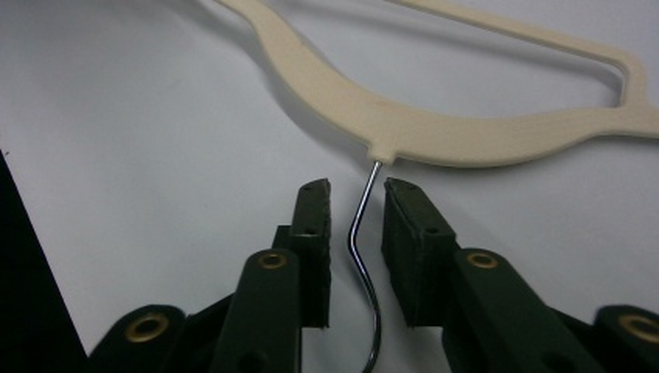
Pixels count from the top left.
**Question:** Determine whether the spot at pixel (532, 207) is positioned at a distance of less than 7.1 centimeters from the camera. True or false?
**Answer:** false

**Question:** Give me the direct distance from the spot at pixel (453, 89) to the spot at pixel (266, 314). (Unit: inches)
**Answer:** approx. 5 inches

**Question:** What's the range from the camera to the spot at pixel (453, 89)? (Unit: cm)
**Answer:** approx. 13 centimeters

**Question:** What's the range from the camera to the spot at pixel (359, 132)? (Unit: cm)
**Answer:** approx. 10 centimeters

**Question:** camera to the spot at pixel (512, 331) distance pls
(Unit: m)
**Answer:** approx. 0.05 meters

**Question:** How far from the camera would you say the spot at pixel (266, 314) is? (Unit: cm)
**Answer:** approx. 5 centimeters

